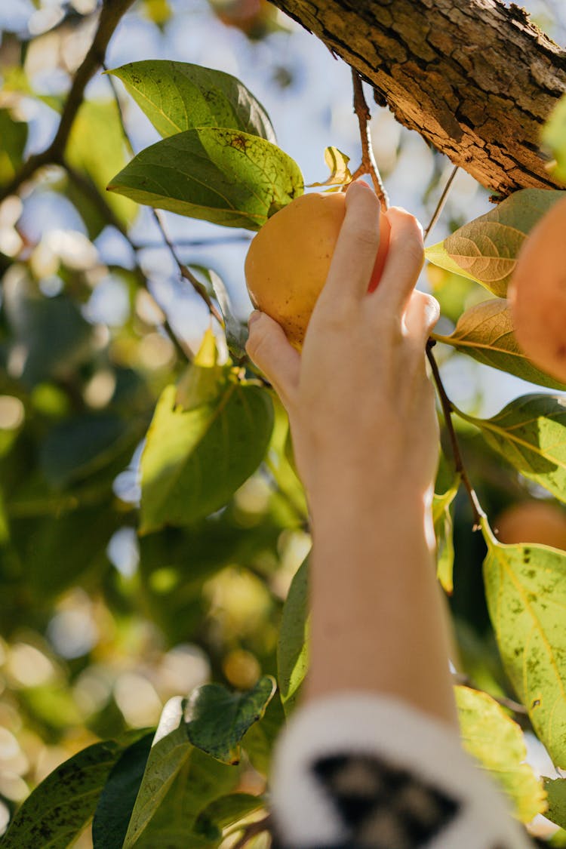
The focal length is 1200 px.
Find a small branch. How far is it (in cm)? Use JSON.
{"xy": [161, 229], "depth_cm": 80.4}
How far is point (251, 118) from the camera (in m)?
0.66
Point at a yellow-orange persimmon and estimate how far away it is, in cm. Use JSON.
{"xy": [299, 259], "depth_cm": 56.2}
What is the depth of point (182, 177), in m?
0.62
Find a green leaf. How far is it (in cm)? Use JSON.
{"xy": [213, 176], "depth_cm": 62.2}
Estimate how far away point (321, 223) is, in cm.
56.3
